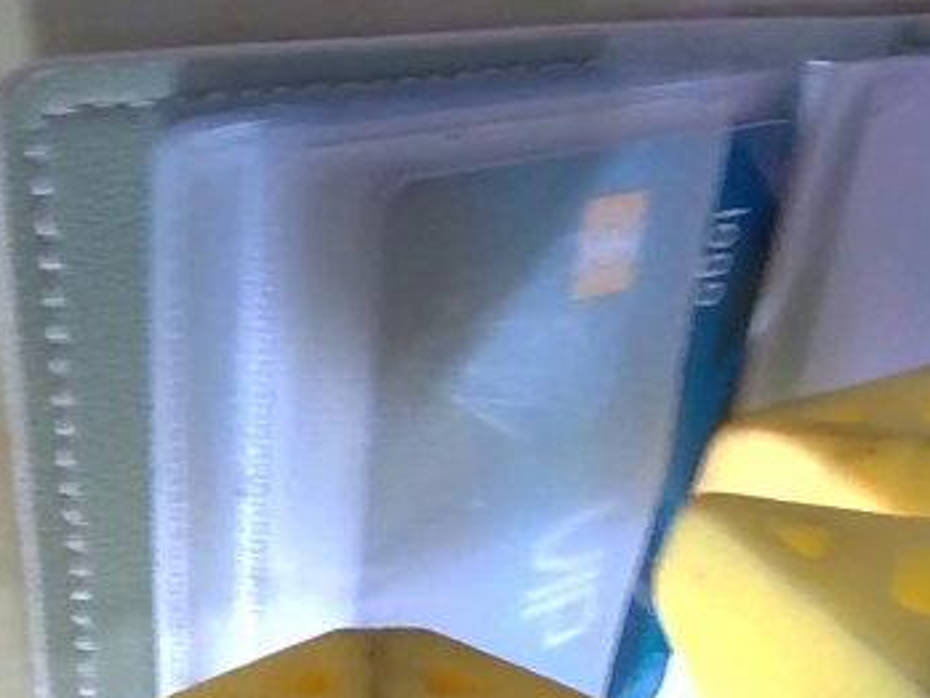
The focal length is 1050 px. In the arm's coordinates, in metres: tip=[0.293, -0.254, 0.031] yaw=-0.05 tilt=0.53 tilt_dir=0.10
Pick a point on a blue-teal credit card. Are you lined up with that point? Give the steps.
Blue-teal credit card: pixel (534, 294)
Going straight down, the gripper lands at: (319, 547)
Error right in the image ≈ 0.024 m
Error up in the image ≈ 0.023 m
Image right, in the arm's axes = (cos(yaw), sin(yaw)) = (cos(-0.05), sin(-0.05)) = (0.999, -0.050)
Image up, in the arm's axes = (-sin(yaw), cos(yaw)) = (0.050, 0.999)
Move = error right × image right + error up × image up = 0.024 × (0.999, -0.050) + 0.023 × (0.050, 0.999) = (0.025, 0.022) m
Goal = tip + move = (0.293, -0.254) + (0.025, 0.022) = (0.318, -0.232) m
Distance to move = √(0.025² + 0.022²) = 0.033 m
Lined up (within 0.02 m)? 0.033 ≥ 0.02, so no
